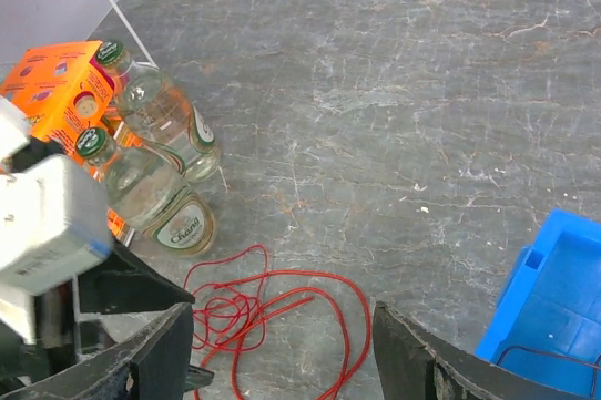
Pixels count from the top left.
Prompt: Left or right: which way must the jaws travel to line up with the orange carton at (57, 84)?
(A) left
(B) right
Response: A

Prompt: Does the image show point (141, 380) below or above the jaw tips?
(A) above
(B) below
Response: B

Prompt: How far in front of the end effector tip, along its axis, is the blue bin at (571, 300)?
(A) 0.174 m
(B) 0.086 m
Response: B

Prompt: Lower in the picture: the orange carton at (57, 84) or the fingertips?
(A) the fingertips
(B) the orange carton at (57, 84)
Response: A

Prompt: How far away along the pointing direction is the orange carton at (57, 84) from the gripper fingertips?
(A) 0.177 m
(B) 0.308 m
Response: B

